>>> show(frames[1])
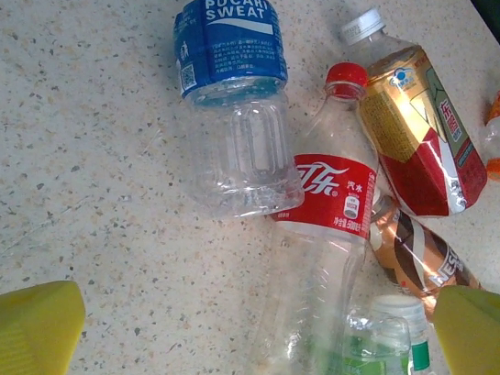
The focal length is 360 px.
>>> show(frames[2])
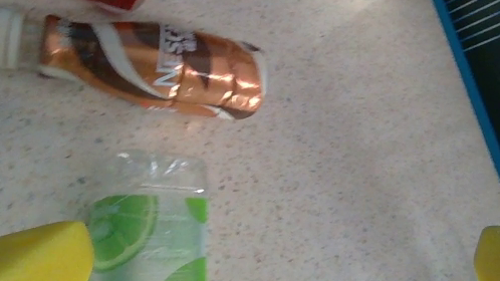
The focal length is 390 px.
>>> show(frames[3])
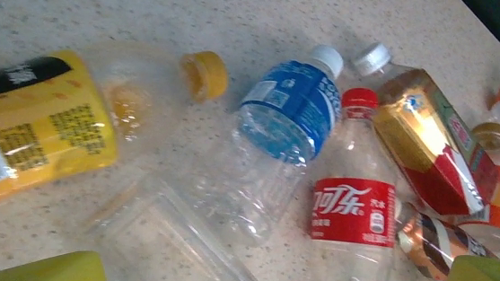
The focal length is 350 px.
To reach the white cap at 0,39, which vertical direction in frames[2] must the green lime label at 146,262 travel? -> up
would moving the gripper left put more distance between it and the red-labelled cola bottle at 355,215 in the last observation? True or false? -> true
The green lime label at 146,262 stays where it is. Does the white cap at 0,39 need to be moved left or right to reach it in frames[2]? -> right
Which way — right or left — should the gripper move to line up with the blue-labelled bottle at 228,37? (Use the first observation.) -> left
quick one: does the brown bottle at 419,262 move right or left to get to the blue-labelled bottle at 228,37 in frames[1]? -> left
